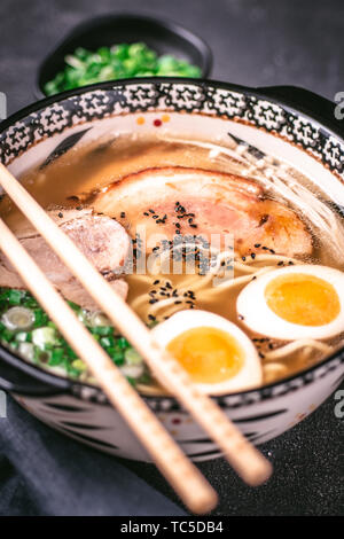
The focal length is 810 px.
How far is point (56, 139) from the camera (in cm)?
41.8
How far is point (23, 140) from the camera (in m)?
0.40
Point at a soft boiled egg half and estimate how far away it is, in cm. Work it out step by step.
Position in the image: (211, 351)
Edge pixels: (164, 321), (260, 382)
Size in the image = √((260 - 164)² + (382 - 321)²) = 114 px
True size ≈ 4.8 cm
Depth = focal length · true size / size in the image = 810 · 4.8 / 114 = 34.1 cm
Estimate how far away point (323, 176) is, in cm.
40.9
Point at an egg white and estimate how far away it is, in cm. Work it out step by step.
Position in the image: (229, 328)
Edge pixels: (172, 315), (260, 382)
Size in the image = √((260 - 172)² + (382 - 315)²) = 111 px
True size ≈ 4.8 cm
Depth = focal length · true size / size in the image = 810 · 4.8 / 111 = 35.0 cm
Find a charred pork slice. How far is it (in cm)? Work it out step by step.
Position in the image: (205, 209)
Edge pixels: (100, 193), (306, 229)
Size in the image = √((306 - 100)² + (229 - 193)²) = 209 px
True size ≈ 10.8 cm
Depth = focal length · true size / size in the image = 810 · 10.8 / 209 = 41.9 cm
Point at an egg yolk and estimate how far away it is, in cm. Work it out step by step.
Position in the image: (208, 354)
Edge pixels: (169, 343), (242, 365)
Size in the image = √((242 - 169)² + (365 - 343)²) = 76 px
True size ≈ 3.2 cm
Depth = focal length · true size / size in the image = 810 · 3.2 / 76 = 34.1 cm
